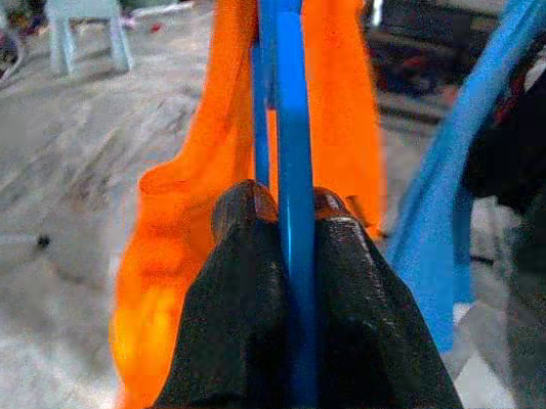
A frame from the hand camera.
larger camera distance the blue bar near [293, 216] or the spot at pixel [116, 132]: the spot at pixel [116, 132]
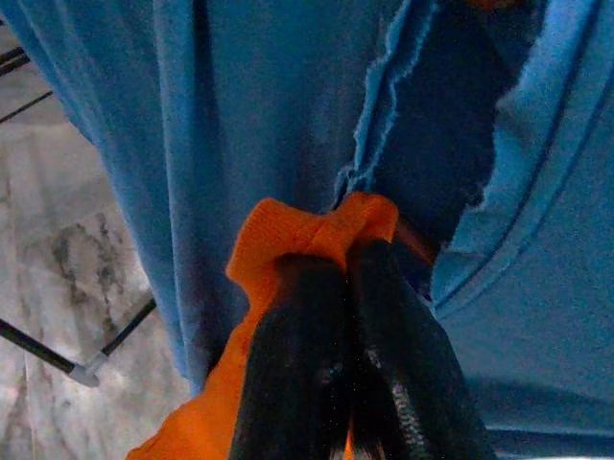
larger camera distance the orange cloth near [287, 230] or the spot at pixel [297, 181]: the spot at pixel [297, 181]
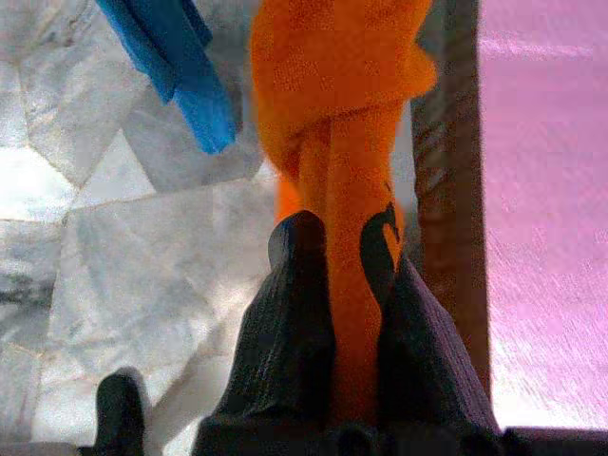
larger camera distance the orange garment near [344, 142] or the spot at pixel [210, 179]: the spot at pixel [210, 179]
